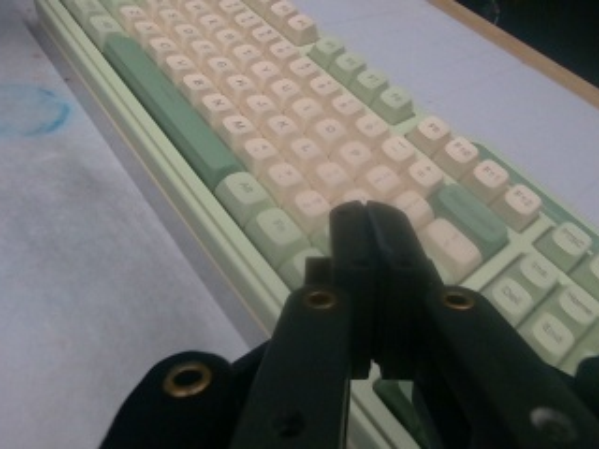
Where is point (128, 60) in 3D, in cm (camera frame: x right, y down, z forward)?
(-8.8, -8.4, 21.6)

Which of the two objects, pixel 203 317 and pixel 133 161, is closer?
pixel 203 317

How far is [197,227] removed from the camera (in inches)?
6.93

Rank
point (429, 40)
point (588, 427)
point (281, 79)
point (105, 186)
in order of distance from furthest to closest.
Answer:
point (429, 40)
point (281, 79)
point (105, 186)
point (588, 427)

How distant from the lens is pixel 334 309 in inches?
2.78

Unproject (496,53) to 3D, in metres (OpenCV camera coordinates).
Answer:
(0.186, -0.161, 0.368)

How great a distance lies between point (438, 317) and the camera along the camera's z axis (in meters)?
0.068

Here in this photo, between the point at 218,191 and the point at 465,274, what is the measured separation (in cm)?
10.8

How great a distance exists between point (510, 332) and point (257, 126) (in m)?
0.165

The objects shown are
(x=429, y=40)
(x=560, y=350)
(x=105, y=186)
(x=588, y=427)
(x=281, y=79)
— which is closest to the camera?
(x=588, y=427)

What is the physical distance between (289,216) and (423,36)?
0.281 metres

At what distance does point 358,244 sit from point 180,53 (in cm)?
18.6

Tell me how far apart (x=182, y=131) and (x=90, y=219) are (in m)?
0.055

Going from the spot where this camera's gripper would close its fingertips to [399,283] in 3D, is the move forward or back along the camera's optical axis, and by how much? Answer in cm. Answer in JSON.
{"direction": "back", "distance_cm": 3.4}

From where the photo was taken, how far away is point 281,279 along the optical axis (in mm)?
156

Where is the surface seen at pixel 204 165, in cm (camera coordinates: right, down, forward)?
(-4.0, -2.5, 17.9)

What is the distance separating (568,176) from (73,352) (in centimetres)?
29.8

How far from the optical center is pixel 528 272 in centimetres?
15.9

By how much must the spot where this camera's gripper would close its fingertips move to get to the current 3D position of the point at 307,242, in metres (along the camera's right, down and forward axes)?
(-0.014, 0.001, 0.051)

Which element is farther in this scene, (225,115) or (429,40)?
(429,40)

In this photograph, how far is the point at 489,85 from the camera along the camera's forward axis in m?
0.327

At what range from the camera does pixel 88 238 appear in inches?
7.03

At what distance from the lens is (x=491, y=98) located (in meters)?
0.314

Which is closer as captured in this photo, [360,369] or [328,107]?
[360,369]

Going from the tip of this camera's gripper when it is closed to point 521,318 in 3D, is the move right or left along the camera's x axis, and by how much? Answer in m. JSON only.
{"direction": "right", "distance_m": 0.069}

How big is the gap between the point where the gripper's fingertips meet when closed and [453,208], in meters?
0.083

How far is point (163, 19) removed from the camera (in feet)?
0.802
